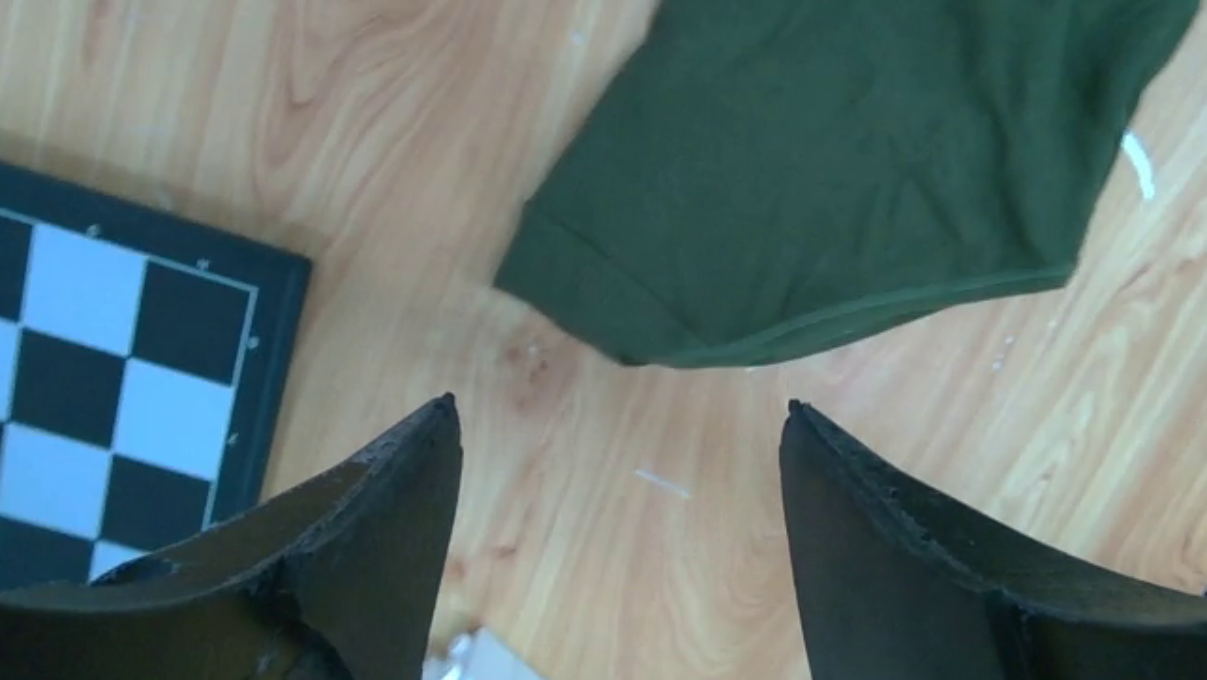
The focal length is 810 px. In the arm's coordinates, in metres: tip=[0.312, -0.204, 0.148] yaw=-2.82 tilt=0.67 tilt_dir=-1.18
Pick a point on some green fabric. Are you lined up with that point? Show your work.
Green fabric: pixel (832, 170)
Going straight down, the gripper lands at: (643, 294)
Offset right in the image ≈ 0.059 m
Offset up in the image ≈ 0.041 m
Image right, in the arm's axes = (cos(yaw), sin(yaw)) = (cos(-2.82), sin(-2.82)) = (-0.949, -0.316)
Image up, in the arm's axes = (-sin(yaw), cos(yaw)) = (0.316, -0.949)
Move = offset right × image right + offset up × image up = 0.059 × (-0.949, -0.316) + 0.041 × (0.316, -0.949) = (-0.043, -0.058) m
New position = tip + move = (0.312, -0.204) + (-0.043, -0.058) = (0.269, -0.262) m
Length of the move = √((-0.043)² + (-0.058)²) = 0.072 m
Lined up (within 0.02 m)? 0.072 ≥ 0.02, so no
